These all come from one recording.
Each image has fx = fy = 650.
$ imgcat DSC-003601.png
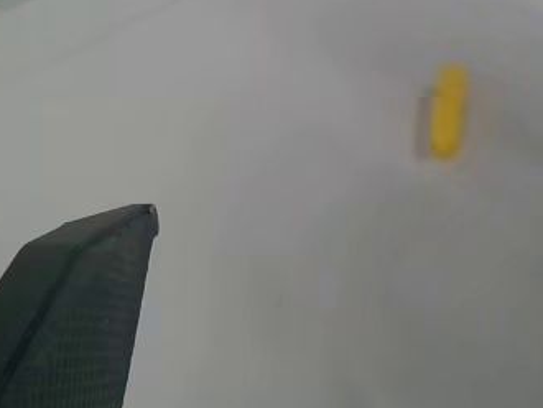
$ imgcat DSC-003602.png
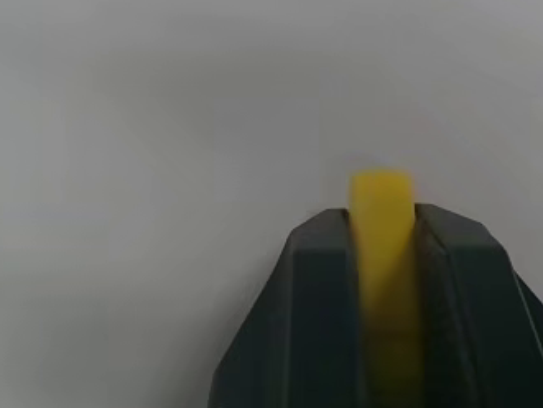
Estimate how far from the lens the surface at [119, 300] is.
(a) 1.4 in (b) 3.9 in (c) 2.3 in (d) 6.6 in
(b) 3.9 in
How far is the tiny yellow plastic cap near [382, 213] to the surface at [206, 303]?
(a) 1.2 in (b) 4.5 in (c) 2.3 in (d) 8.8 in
(a) 1.2 in
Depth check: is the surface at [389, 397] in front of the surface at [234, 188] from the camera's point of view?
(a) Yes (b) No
(a) Yes
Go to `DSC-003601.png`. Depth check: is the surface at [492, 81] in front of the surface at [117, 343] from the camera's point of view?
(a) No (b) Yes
(a) No
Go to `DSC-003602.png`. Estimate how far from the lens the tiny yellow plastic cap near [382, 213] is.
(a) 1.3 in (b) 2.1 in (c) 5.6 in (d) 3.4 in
(d) 3.4 in
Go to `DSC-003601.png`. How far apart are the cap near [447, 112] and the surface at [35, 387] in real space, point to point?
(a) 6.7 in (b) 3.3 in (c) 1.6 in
(a) 6.7 in
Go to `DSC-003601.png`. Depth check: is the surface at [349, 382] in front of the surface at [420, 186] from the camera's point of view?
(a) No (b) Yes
(b) Yes
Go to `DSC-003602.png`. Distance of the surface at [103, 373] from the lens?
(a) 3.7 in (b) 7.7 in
(a) 3.7 in
